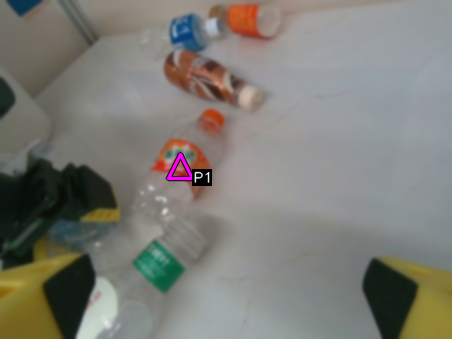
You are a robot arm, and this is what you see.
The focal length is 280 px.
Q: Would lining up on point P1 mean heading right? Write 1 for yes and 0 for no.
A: 0
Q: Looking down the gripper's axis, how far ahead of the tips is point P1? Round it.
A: 18 cm
